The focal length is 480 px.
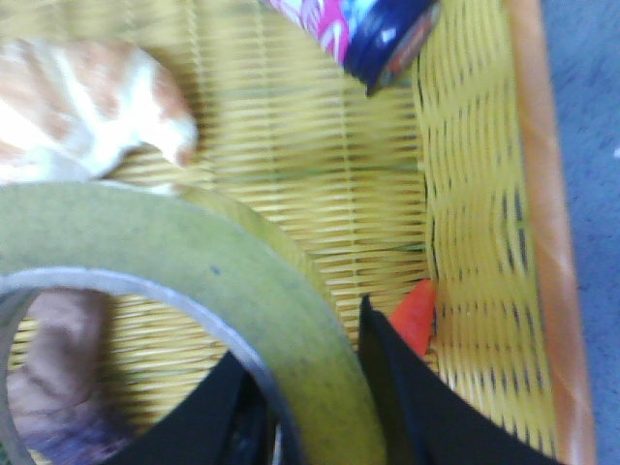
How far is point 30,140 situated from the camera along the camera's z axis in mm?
202

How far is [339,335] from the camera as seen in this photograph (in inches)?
3.24

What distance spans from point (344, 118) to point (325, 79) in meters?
0.022

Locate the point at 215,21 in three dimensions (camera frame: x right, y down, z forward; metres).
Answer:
(-0.047, -0.103, 0.248)

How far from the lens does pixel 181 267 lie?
77 mm

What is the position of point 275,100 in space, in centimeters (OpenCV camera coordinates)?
(-1.6, -6.3, 24.8)

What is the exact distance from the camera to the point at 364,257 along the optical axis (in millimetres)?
241

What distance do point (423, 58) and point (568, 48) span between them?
0.083 meters

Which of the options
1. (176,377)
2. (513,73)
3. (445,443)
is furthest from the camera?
(176,377)

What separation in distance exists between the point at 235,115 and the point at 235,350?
18.6 centimetres

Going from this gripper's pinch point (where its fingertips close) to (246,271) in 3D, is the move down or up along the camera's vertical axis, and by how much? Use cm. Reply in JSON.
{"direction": "up", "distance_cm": 2.4}

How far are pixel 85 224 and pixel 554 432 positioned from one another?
177 mm

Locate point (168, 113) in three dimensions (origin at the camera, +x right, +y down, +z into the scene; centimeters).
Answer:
(-6.3, -4.9, 21.9)

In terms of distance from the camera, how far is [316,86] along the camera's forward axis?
247 millimetres

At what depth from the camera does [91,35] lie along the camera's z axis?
9.71 inches

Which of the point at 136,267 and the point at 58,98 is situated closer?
the point at 136,267

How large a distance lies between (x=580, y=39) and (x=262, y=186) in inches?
7.23

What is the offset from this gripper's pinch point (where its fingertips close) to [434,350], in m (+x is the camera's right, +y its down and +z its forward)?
(0.060, 0.032, 0.119)

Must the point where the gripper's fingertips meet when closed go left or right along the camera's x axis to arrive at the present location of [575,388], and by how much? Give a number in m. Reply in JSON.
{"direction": "right", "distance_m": 0.093}

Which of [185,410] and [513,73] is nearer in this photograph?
[185,410]

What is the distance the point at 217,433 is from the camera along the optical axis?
0.225ft

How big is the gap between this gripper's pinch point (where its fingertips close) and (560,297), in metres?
0.106

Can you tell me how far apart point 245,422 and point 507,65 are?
0.166 metres

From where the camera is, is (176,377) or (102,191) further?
(176,377)

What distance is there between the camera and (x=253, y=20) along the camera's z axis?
9.77 inches

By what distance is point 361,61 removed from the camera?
0.210 metres

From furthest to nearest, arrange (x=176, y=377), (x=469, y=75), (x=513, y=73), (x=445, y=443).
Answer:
1. (x=176, y=377)
2. (x=469, y=75)
3. (x=513, y=73)
4. (x=445, y=443)
